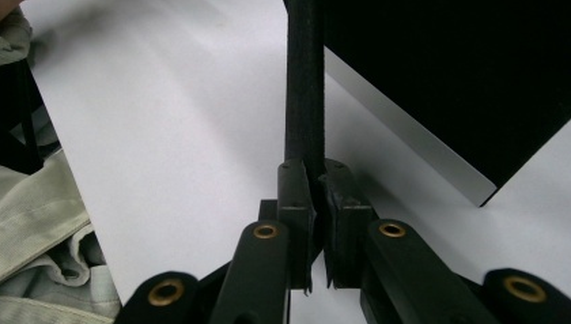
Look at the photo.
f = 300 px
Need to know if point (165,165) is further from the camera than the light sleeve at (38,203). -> nope
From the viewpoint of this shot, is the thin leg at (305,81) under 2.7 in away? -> nope
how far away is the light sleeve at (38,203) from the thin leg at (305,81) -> 10.2 in
